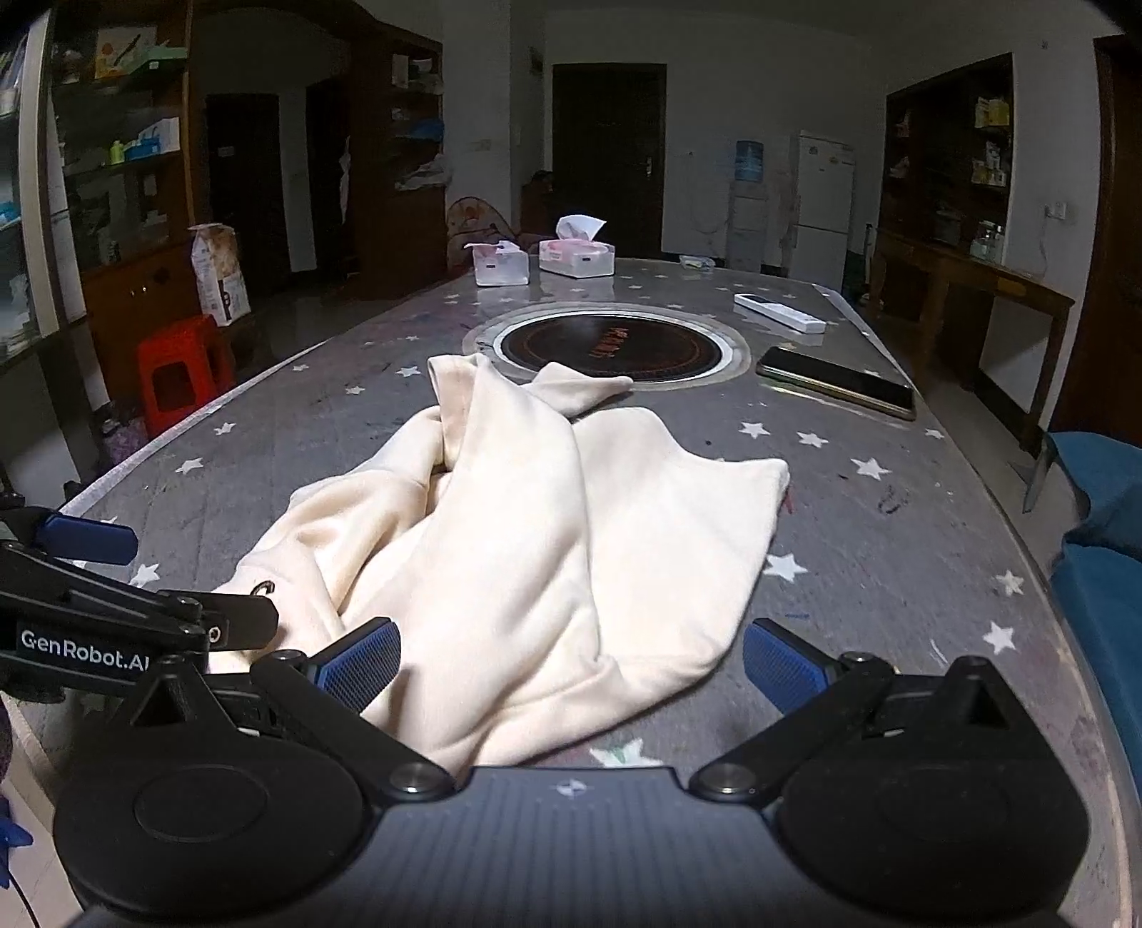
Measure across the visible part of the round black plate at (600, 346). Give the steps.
Physical size: about 23.8 cm
Opposite edges: (507, 335), (721, 357)
Size in pixels = sqrt((721 - 507)^2 + (357 - 335)^2) = 215 px
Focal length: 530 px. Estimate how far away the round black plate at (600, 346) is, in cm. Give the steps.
Distance from the camera = focal length * physical size / size in pixels = 530 * 23.8 / 215 = 58.7 cm
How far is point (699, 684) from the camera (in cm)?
19.6
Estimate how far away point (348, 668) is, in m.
0.10
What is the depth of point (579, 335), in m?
0.58
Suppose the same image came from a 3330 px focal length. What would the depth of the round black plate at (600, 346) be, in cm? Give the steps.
Distance from the camera = focal length * physical size / size in pixels = 3330 * 23.8 / 215 = 368.6 cm
